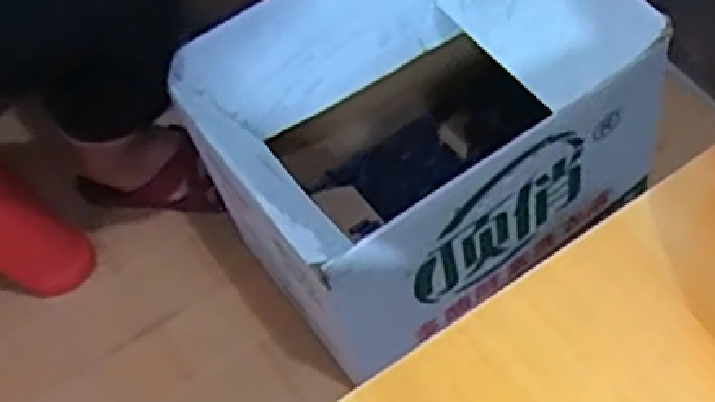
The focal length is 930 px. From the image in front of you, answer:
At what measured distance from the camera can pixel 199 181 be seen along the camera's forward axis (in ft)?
3.656

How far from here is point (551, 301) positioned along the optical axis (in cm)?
42.5

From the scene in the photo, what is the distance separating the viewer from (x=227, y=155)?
83.2 centimetres

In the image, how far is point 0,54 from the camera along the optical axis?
82.0 centimetres

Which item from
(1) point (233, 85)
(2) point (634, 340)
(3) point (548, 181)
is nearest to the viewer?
(2) point (634, 340)

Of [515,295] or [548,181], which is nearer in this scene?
[515,295]

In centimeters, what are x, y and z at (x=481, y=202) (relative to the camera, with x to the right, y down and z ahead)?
(10.6, 0.1, 78.9)

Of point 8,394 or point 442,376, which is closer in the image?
point 442,376

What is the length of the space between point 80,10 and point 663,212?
1.783 feet

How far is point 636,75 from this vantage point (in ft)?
2.668

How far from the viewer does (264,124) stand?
0.973 meters

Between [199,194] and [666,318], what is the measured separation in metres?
0.775

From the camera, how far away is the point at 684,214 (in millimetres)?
436

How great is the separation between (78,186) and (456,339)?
0.869 meters

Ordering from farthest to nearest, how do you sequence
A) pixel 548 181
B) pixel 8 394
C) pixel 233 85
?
1. pixel 8 394
2. pixel 233 85
3. pixel 548 181

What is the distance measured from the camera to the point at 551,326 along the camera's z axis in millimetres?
420

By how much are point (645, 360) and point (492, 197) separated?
0.400 metres

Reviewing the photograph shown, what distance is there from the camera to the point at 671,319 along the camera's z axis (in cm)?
41.1

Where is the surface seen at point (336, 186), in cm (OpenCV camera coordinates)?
(-2.2, -1.7, 109.9)

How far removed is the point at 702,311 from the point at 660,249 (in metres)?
0.037

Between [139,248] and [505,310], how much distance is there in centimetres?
71.7

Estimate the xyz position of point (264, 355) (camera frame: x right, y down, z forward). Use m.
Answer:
(-0.094, 0.161, 0.985)

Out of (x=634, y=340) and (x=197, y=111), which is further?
(x=197, y=111)
